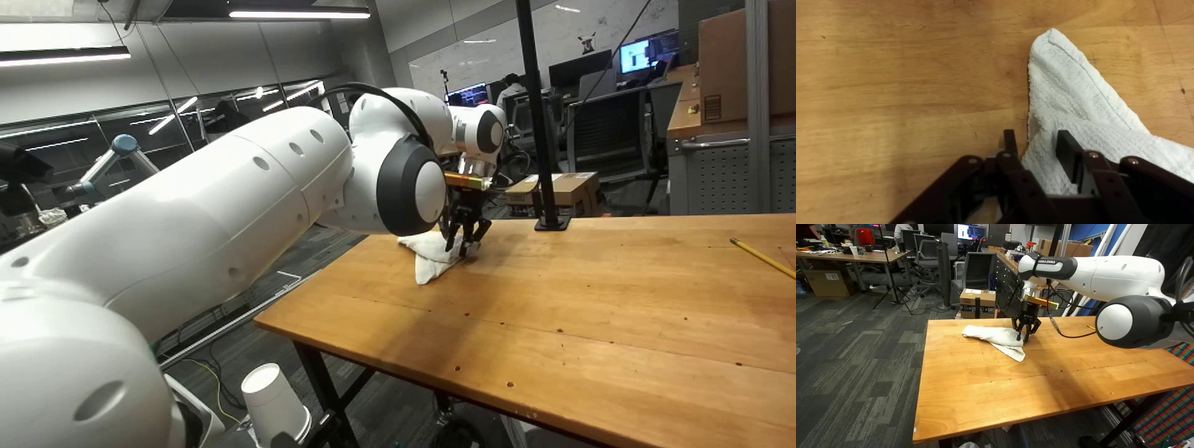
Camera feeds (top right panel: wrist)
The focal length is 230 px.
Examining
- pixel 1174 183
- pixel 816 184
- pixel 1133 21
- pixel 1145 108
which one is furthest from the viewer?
pixel 1133 21

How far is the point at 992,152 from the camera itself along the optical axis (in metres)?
0.188

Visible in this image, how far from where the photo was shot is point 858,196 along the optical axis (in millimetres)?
163

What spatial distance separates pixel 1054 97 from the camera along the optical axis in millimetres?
199

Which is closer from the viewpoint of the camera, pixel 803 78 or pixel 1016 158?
pixel 1016 158

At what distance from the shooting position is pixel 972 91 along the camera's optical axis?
0.196 meters

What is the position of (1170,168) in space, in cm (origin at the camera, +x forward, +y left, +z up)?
(18.3, -13.9, -4.4)

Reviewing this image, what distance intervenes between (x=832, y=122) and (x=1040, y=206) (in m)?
0.166

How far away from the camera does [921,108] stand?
0.607 feet

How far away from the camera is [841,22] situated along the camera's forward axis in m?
0.188

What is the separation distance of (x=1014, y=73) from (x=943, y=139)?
0.283 feet

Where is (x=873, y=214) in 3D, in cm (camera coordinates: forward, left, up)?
(16.2, 8.7, -7.2)

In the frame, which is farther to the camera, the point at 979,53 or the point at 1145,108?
the point at 1145,108

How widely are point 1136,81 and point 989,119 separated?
0.159 meters

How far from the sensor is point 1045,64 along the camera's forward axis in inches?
8.04

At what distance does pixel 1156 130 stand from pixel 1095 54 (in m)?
0.095

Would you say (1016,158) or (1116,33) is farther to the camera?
(1116,33)

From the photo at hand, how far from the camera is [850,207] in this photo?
161 mm

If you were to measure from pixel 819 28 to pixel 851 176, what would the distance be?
12.1 cm

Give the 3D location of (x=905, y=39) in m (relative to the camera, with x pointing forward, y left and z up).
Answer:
(0.195, 0.077, 0.063)

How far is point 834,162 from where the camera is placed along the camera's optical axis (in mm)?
165

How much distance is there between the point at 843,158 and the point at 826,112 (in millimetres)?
37

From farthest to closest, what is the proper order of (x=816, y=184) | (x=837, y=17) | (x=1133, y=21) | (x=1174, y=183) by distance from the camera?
(x=1133, y=21) → (x=837, y=17) → (x=816, y=184) → (x=1174, y=183)
